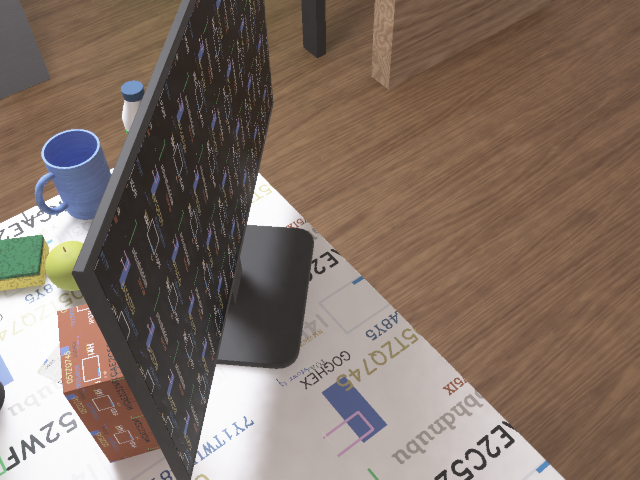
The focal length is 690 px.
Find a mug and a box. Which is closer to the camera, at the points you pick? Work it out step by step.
Mug: pixel (74, 180), depth: about 93.5 cm
Box: pixel (100, 388), depth: about 64.8 cm
Depths: 64.8 < 93.5
Closer to the camera: box
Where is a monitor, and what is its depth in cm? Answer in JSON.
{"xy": [195, 229], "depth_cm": 62.8}
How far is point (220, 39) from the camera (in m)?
0.674
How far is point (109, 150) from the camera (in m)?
2.000
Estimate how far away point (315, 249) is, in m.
0.956
